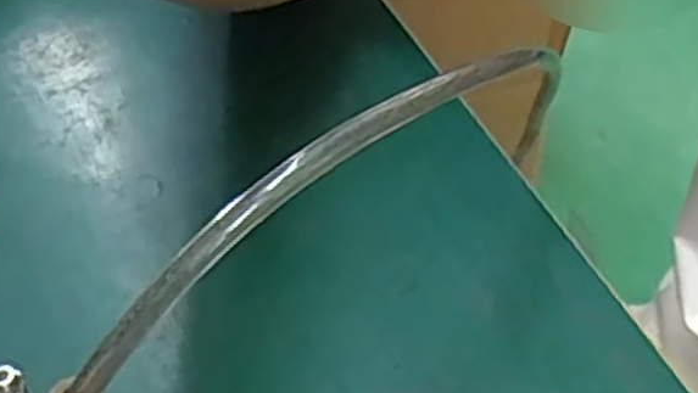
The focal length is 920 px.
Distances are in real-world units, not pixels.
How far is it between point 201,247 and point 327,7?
21.6cm

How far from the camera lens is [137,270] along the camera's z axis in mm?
308

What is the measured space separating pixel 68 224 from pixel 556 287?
167 mm

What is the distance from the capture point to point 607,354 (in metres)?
0.279

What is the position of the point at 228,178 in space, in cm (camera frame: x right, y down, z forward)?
(-4.4, -0.7, 33.5)

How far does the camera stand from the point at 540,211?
31.7cm

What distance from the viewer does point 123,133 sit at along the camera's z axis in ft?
1.153

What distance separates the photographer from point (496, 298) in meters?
0.297

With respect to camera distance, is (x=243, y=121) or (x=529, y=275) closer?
(x=529, y=275)

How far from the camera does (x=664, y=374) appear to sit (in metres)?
0.273

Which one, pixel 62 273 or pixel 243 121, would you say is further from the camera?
pixel 243 121

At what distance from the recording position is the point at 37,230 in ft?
1.045

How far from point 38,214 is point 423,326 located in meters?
0.140

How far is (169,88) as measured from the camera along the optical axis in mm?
369

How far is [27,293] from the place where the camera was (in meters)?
0.302

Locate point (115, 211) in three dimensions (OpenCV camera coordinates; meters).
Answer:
(-0.082, 0.005, 0.324)

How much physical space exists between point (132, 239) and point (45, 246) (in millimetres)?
30

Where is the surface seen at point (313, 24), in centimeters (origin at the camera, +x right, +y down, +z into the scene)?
(-1.4, -6.9, 36.9)

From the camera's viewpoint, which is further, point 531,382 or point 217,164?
point 217,164

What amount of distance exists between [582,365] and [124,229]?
0.158 metres

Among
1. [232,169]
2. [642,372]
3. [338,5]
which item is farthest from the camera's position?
[338,5]

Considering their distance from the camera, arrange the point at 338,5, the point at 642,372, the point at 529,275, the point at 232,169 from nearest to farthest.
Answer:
1. the point at 642,372
2. the point at 529,275
3. the point at 232,169
4. the point at 338,5
